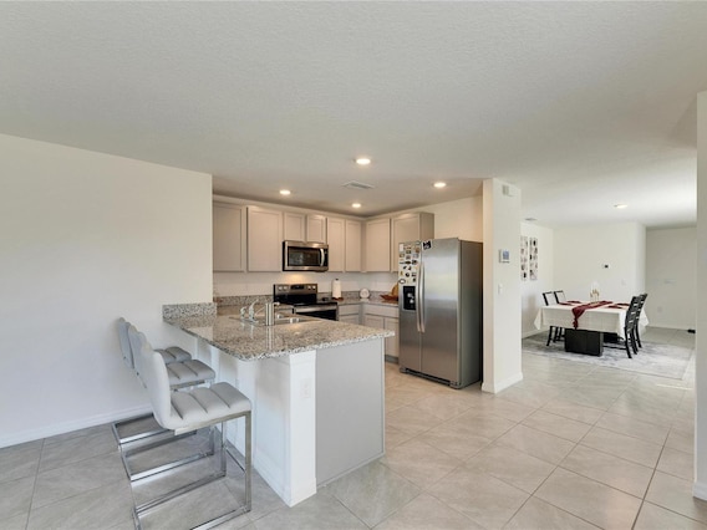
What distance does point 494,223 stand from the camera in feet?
12.5

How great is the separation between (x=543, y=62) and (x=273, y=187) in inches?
123

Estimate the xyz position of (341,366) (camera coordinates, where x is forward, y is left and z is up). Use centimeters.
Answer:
(229, 8, -70)

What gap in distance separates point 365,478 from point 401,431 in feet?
2.47

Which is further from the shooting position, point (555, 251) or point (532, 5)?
point (555, 251)

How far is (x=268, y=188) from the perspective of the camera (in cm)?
418

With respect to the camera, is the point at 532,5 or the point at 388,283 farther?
the point at 388,283

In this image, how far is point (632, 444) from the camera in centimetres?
266

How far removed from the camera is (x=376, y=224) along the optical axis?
18.7ft

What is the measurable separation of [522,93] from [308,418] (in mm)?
2372

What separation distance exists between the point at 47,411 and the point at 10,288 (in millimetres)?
1059

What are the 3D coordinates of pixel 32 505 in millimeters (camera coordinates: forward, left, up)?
(2013, 1907, -1435)

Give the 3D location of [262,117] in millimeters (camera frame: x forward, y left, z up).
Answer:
(2323, 633, 1025)

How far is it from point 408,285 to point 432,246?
25.5 inches

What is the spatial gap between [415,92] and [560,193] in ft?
11.5

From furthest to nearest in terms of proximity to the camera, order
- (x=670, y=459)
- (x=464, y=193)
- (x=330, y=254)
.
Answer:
1. (x=330, y=254)
2. (x=464, y=193)
3. (x=670, y=459)

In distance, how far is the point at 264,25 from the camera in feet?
4.77

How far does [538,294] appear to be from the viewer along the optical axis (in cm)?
749

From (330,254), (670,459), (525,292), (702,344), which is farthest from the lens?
(525,292)

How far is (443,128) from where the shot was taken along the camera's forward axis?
247 cm

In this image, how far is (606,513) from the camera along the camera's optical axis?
1893 mm

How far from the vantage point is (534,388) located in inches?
155

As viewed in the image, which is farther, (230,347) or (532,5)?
(230,347)
